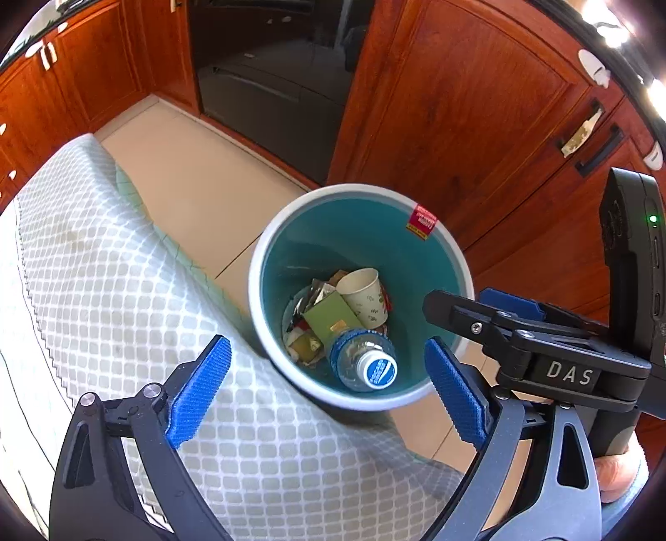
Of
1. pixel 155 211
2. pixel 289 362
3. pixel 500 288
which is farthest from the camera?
pixel 155 211

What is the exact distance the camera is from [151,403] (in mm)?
58

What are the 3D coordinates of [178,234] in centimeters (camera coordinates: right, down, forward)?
(-42.9, -10.8, 65.8)

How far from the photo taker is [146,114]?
0.823m

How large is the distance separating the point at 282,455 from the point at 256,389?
0.043 metres

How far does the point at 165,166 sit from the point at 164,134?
0.697 ft

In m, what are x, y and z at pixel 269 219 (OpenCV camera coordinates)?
(-0.161, -0.148, 0.722)

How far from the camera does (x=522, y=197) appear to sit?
12.24 inches

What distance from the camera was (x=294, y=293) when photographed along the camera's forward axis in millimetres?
449

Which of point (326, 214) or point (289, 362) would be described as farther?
point (326, 214)

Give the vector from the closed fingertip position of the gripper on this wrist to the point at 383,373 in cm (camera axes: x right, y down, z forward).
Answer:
(4.6, 4.6, 5.7)

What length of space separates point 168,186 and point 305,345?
27.99 inches

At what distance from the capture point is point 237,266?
0.653m

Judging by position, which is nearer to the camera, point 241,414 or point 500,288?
point 241,414

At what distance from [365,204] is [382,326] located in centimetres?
22.2

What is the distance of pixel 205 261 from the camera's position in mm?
646

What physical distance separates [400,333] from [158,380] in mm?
336

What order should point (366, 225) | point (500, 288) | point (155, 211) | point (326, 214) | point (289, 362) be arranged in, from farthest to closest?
point (155, 211) → point (500, 288) → point (366, 225) → point (326, 214) → point (289, 362)

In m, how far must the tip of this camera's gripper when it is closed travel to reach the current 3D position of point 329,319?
0.215

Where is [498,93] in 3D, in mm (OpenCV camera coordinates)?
(236, -241, 225)

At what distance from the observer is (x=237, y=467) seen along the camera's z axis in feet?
0.360

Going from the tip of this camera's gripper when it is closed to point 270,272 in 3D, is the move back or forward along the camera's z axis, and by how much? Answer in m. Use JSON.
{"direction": "forward", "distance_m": 0.135}

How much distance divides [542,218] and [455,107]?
22.6cm

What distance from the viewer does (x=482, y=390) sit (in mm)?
67

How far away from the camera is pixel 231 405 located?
125 millimetres

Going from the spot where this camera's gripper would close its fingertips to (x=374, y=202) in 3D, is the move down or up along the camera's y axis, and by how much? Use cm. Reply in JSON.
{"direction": "up", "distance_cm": 11.3}

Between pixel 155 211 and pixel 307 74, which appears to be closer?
pixel 307 74
